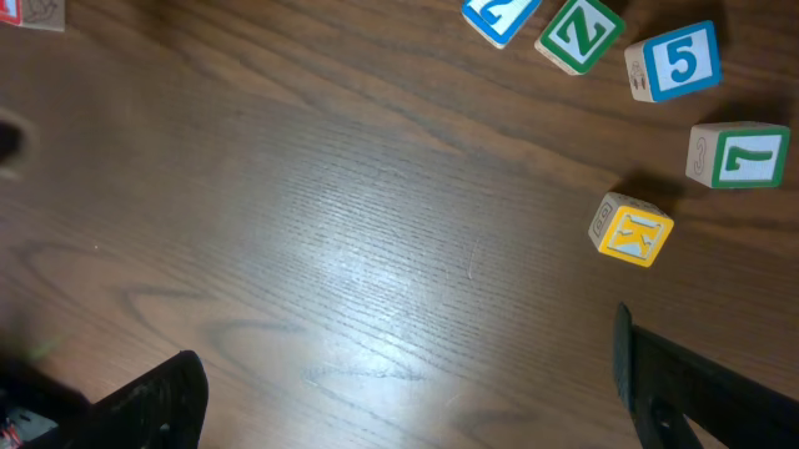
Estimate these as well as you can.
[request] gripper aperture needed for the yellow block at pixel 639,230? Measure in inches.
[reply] Roughly 1.2in.
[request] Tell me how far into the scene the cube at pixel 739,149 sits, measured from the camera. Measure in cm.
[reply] Roughly 20.0cm.
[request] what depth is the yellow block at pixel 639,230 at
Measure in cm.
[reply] Roughly 22.3cm.
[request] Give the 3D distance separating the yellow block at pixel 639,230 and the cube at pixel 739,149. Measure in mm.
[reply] Roughly 59mm.
